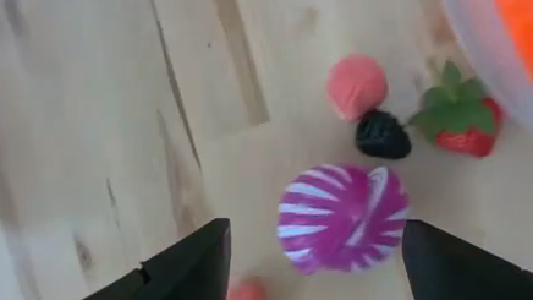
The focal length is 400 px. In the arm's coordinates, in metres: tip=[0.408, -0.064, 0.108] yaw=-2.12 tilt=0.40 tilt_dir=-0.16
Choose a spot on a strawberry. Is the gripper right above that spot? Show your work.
Strawberry: at (462, 124)
Where the gripper would land: (328, 215)
Gap right in the picture ≈ 0.057 m
Gap up in the picture ≈ 0.037 m
Picture right, in the arm's axes = (cos(yaw), sin(yaw)) = (cos(-2.12), sin(-2.12)) = (-0.522, -0.853)
Picture up, in the arm's axes = (-sin(yaw), cos(yaw)) = (0.853, -0.522)
Move = gap right * picture right + gap up * picture up = 0.057 * (-0.522, -0.853) + 0.037 * (0.853, -0.522) = (0.002, -0.068) m
New position = tip + move = (0.408, -0.064) + (0.002, -0.068) = (0.410, -0.132) m
Length of the move = sqrt(0.002^2 + (-0.068)^2) = 0.068 m
Lined up (within 0.02 m)? 0.068 >= 0.02, so no
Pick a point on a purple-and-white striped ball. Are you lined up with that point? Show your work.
Purple-and-white striped ball: at (342, 218)
Where the gripper would land: (328, 215)
Gap right in the picture ≈ 0.005 m
Gap up in the picture ≈ -0.001 m
Picture right, in the arm's axes = (cos(yaw), sin(yaw)) = (cos(-2.12), sin(-2.12)) = (-0.522, -0.853)
Picture up, in the arm's axes = (-sin(yaw), cos(yaw)) = (0.853, -0.522)
Move = gap right * picture right + gap up * picture up = 0.005 * (-0.522, -0.853) + (-0.001) * (0.853, -0.522) = (-0.003, -0.004) m
New position = tip + move = (0.408, -0.064) + (-0.003, -0.004) = (0.405, -0.068) m
Length of the move = sqrt((-0.003)^2 + (-0.004)^2) = 0.005 m
Lined up (within 0.02 m)? 0.005 < 0.02, so yes
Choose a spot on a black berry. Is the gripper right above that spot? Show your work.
Black berry: at (382, 134)
Where the gripper would land: (328, 215)
Gap right in the picture ≈ 0.024 m
Gap up in the picture ≈ 0.034 m
Picture right, in the arm's axes = (cos(yaw), sin(yaw)) = (cos(-2.12), sin(-2.12)) = (-0.522, -0.853)
Picture up, in the arm's axes = (-sin(yaw), cos(yaw)) = (0.853, -0.522)
Move = gap right * picture right + gap up * picture up = 0.024 * (-0.522, -0.853) + 0.034 * (0.853, -0.522) = (0.016, -0.038) m
New position = tip + move = (0.408, -0.064) + (0.016, -0.038) = (0.424, -0.102) m
Length of the move = sqrt(0.016^2 + (-0.038)^2) = 0.041 m
Lined up (within 0.02 m)? 0.041 >= 0.02, so no
